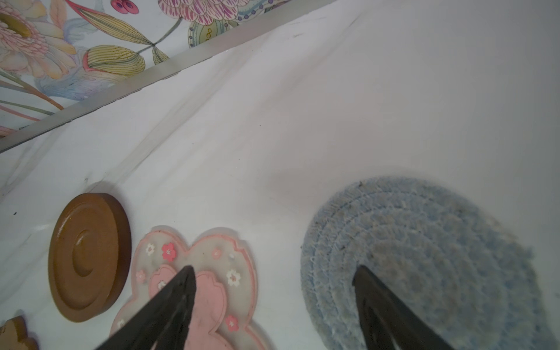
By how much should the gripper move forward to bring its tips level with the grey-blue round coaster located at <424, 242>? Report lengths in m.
0.010 meters
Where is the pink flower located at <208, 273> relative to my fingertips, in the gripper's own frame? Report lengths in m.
Left: 0.046 meters / down: 0.045 meters / forward: 0.035 meters
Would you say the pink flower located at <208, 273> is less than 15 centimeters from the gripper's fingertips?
Yes
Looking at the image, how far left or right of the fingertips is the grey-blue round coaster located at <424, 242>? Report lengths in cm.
Right: 7.9 centimeters
